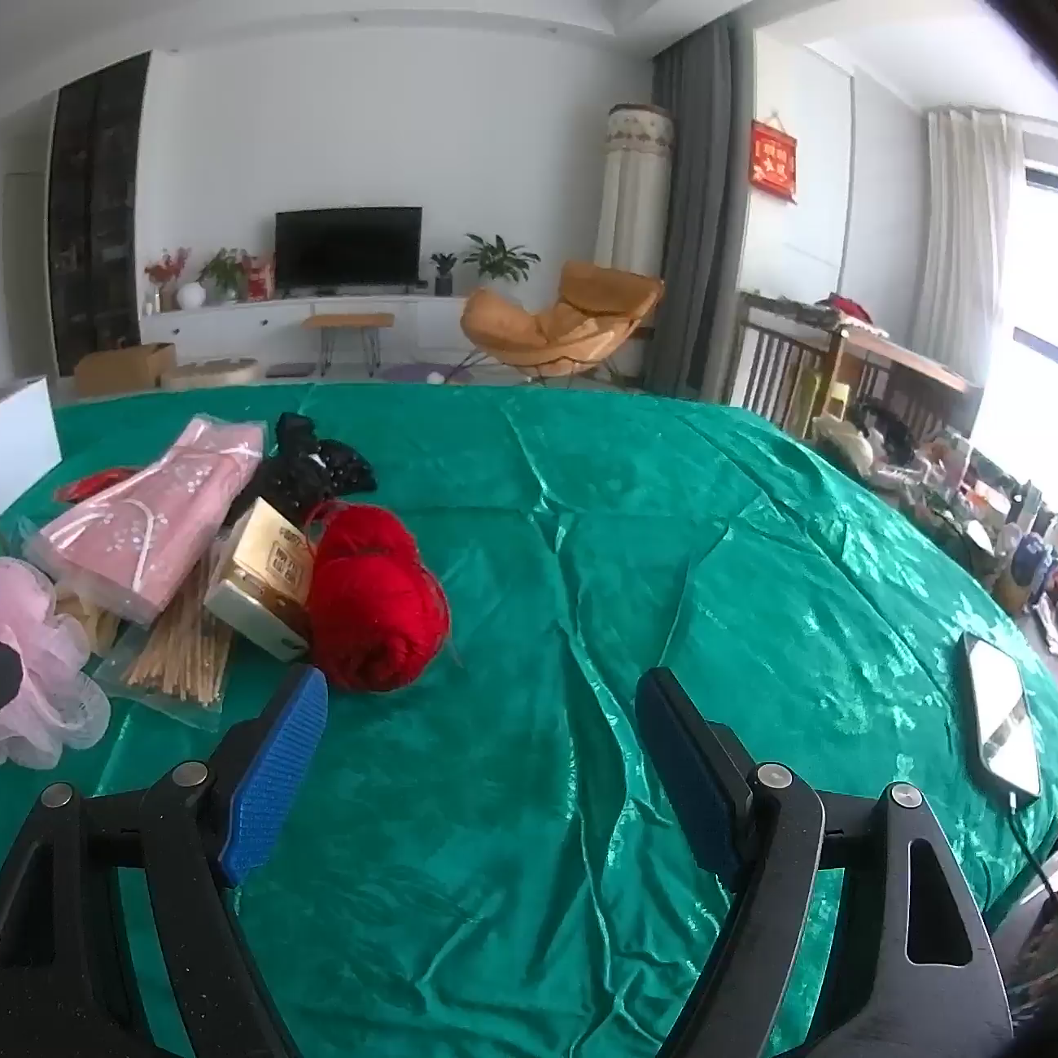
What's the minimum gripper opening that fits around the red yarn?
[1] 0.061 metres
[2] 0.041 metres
1
